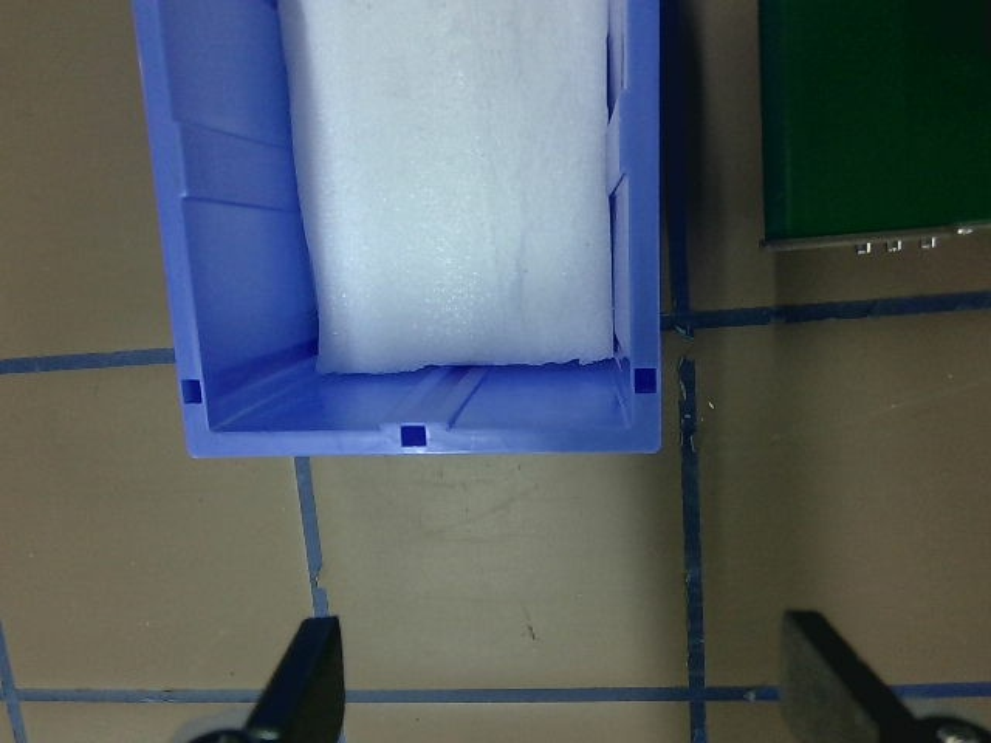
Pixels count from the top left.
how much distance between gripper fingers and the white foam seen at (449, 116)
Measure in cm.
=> 29.0 cm
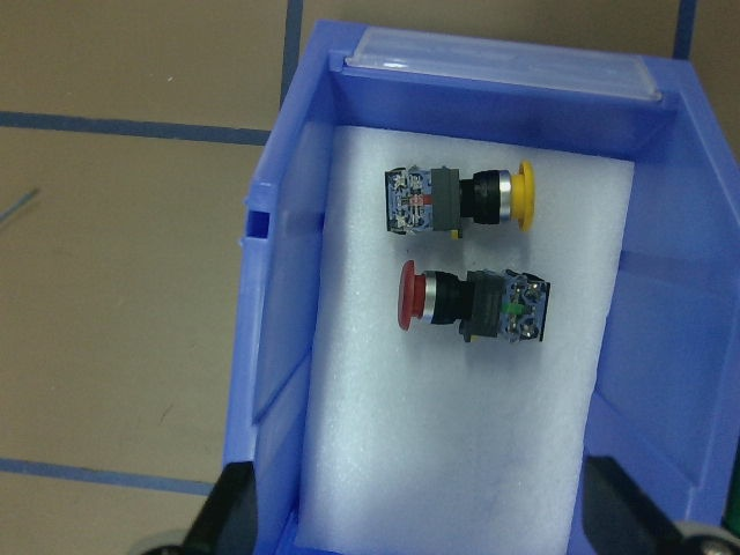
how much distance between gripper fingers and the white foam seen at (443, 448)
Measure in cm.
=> 17.4 cm
